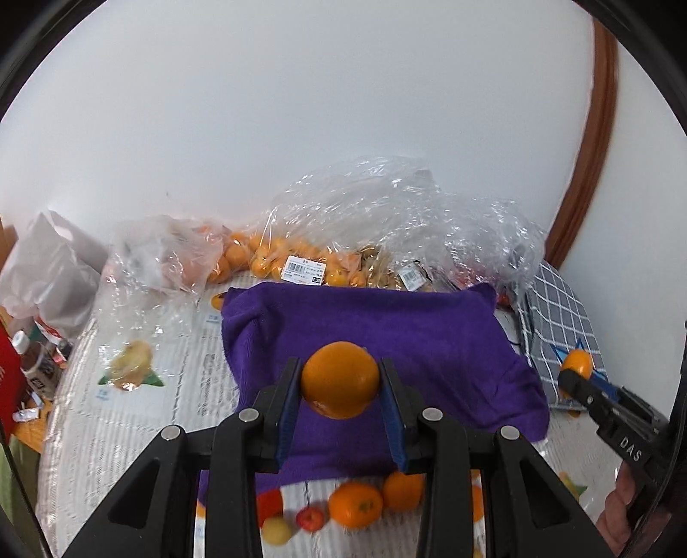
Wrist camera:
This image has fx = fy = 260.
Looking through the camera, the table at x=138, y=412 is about 0.185 m away.
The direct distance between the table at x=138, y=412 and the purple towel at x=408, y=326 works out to 0.340 m.
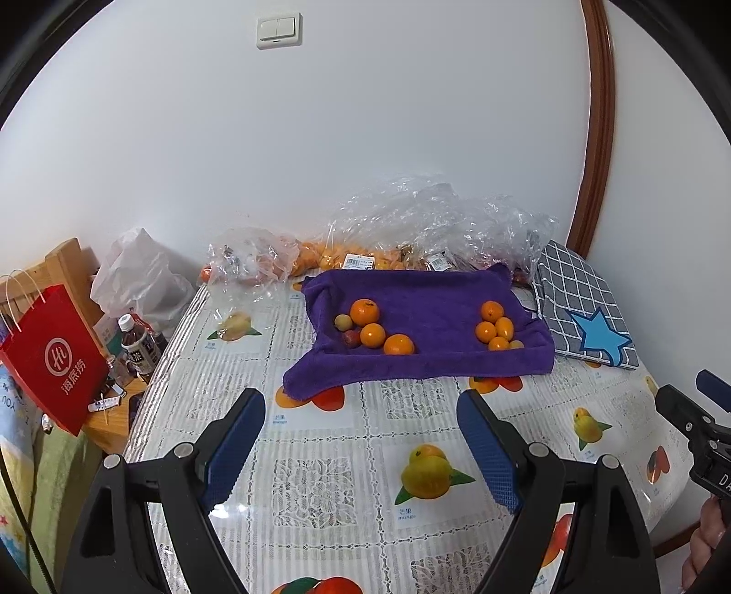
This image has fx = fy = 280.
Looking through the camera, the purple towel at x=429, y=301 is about 0.480 m away.
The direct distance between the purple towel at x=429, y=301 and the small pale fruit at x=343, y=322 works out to 0.168 m.
